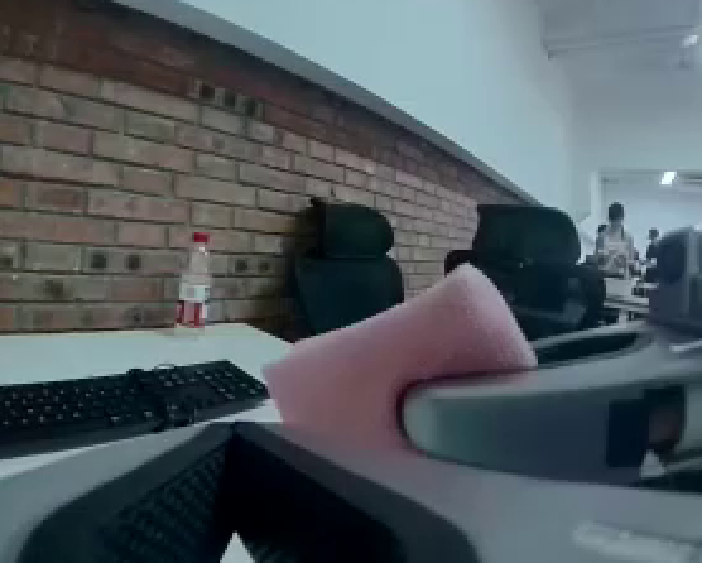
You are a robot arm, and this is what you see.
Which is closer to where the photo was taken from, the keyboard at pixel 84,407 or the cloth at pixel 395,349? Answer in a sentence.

That would be the cloth.

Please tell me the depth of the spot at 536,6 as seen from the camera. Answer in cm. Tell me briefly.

Somewhere near 268.8 cm.

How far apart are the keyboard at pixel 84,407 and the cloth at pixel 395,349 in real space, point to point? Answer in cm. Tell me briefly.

Roughly 39.5 cm.

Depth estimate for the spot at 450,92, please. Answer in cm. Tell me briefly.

142.2 cm or so.

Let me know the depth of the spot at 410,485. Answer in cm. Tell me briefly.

About 8.1 cm from the camera.

